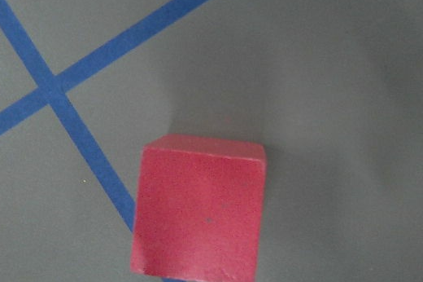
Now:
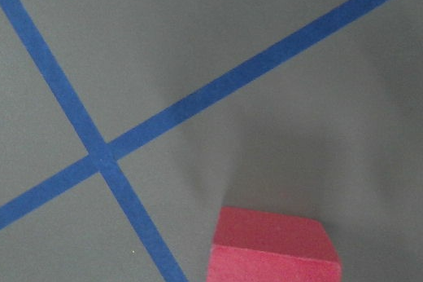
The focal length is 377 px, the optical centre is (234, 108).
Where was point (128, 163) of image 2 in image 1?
[77, 94]
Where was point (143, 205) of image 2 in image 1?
[92, 135]
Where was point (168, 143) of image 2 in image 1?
[114, 73]
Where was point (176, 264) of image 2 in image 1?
[127, 191]
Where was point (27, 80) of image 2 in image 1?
out of view
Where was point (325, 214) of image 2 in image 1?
[268, 138]
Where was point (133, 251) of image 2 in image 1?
[84, 180]
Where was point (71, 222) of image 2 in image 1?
[23, 155]
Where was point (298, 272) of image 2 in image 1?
[223, 169]
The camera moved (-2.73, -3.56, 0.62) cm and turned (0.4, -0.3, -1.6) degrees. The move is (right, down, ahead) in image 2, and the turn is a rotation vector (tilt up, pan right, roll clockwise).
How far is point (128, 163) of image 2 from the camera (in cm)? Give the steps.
Same point in image 1: (77, 94)
Lens distortion: small
With the camera's turn undone = (77, 94) rotated by (-0.4, 0.3, 1.6) degrees = (80, 92)
Shift in y = 92 - 163 = -71 px
Pixels from centre = 92 - 108 = -16 px
Depth = (focal length * move down - pixels from centre * move ahead) / shift = (377 * (-3.56) - (-16) * 0.62) / (-71) = (-1342.12 - (-9.92)) / (-71) = -1332.2 / (-71) = 18.8 cm
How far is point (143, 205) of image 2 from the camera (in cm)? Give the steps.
Same point in image 1: (92, 135)
Lens distortion: small
With the camera's turn undone = (92, 135) rotated by (-0.4, 0.3, 1.6) degrees = (93, 134)
Shift in y = 134 - 205 = -71 px
Pixels from centre = 134 - 108 = 26 px
Depth = (focal length * move down - pixels from centre * move ahead) / shift = (377 * (-3.56) - 26 * 0.62) / (-71) = (-1342.12 - 16.12) / (-71) = -1358.24 / (-71) = 19.1 cm
